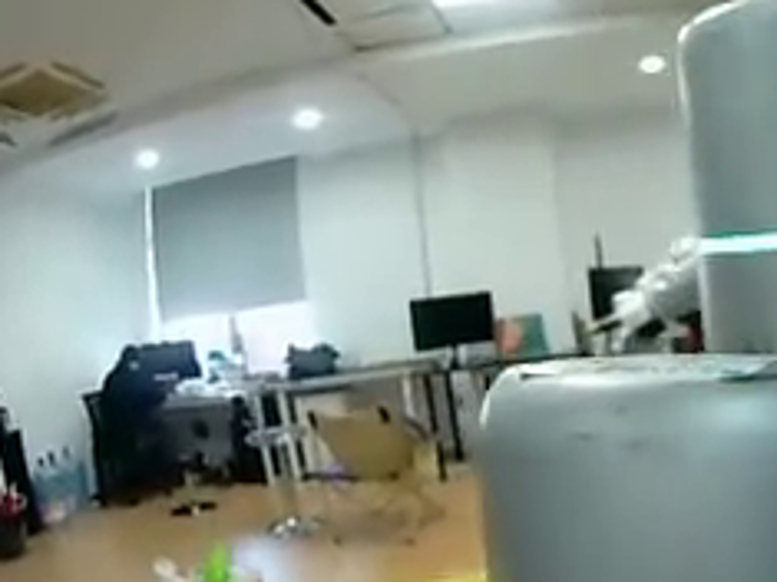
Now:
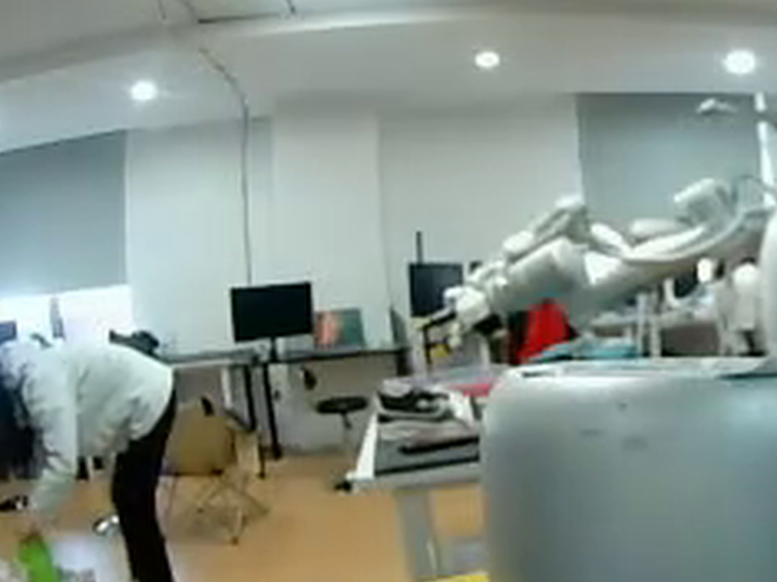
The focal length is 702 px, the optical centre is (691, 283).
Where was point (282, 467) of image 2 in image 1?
[464, 470]
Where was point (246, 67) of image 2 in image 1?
[408, 89]
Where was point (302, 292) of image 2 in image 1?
[481, 301]
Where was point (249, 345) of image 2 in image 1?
[430, 354]
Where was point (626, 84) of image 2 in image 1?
out of view
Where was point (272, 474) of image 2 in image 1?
[453, 476]
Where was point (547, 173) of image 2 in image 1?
hidden
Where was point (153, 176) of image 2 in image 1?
[326, 198]
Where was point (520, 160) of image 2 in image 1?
hidden
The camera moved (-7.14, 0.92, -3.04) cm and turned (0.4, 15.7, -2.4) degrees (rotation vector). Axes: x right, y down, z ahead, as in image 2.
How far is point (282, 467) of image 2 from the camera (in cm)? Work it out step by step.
In image 1: (464, 470)
Lens distortion: too large to triangulate
Depth by eye: about 394.0 cm
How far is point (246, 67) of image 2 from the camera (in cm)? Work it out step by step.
In image 1: (408, 89)
Lens distortion: too large to triangulate
Depth by eye: about 344.4 cm
